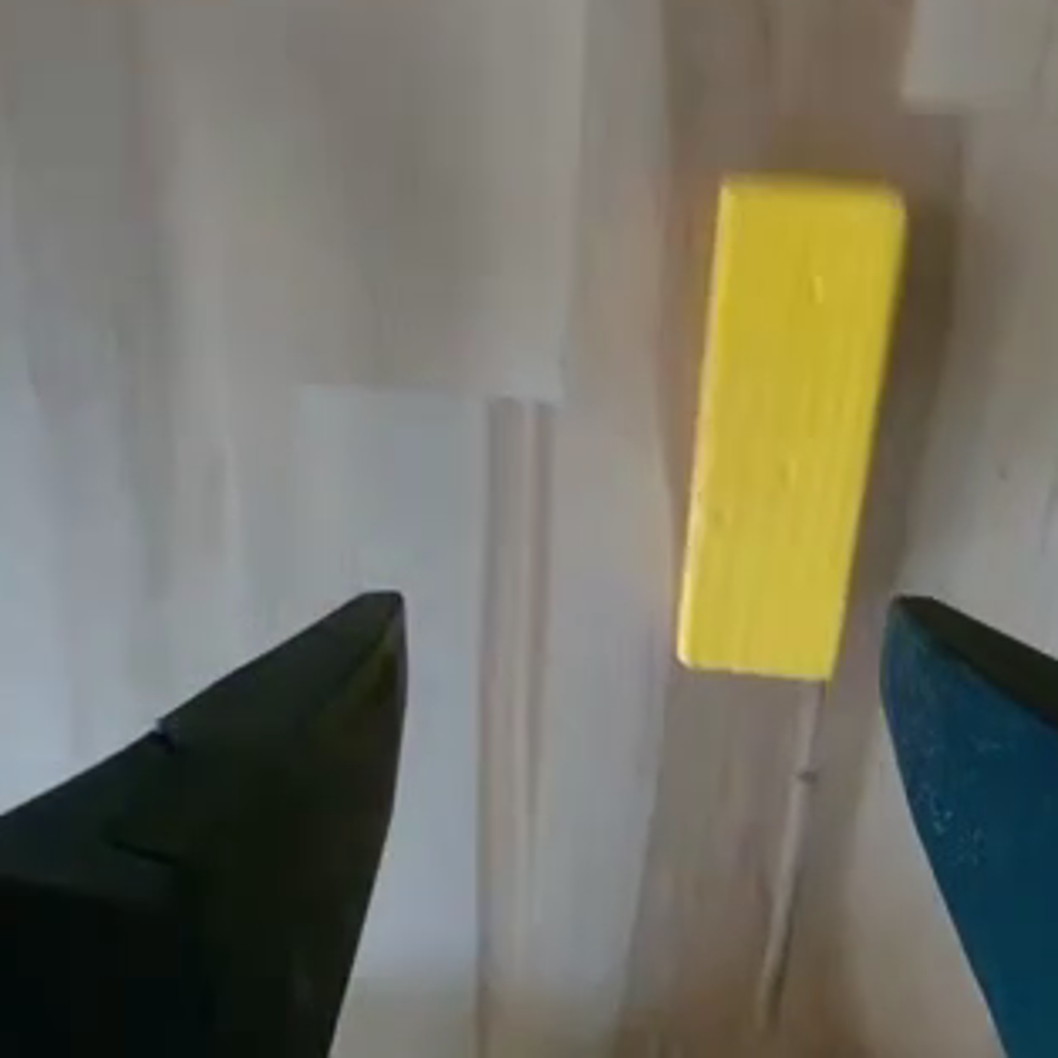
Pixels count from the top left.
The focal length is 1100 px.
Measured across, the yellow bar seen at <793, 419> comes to 25 millimeters.
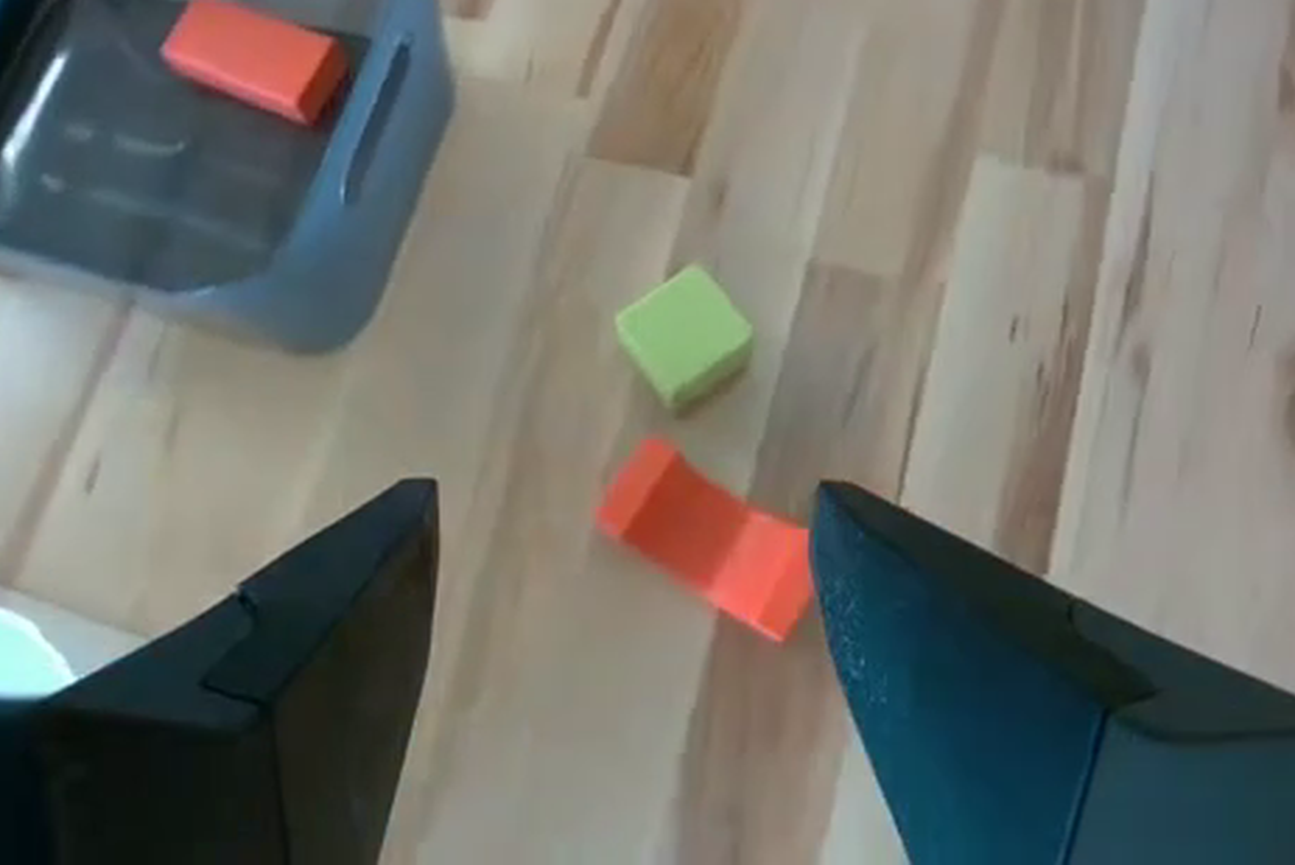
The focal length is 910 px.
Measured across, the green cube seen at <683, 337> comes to 33 millimeters.
